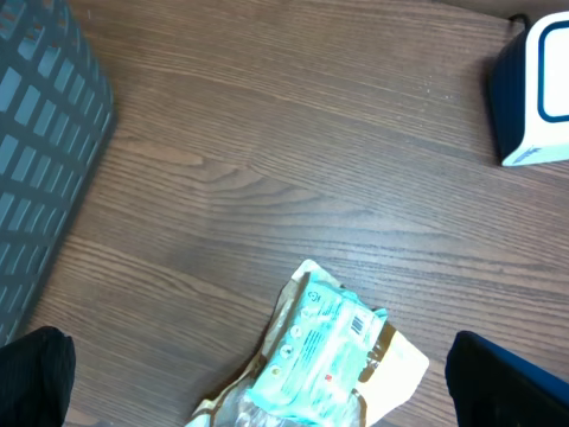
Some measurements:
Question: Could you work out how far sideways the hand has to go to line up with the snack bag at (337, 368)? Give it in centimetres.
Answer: 7 to the right

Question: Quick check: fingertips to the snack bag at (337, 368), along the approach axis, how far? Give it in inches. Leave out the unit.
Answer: 7

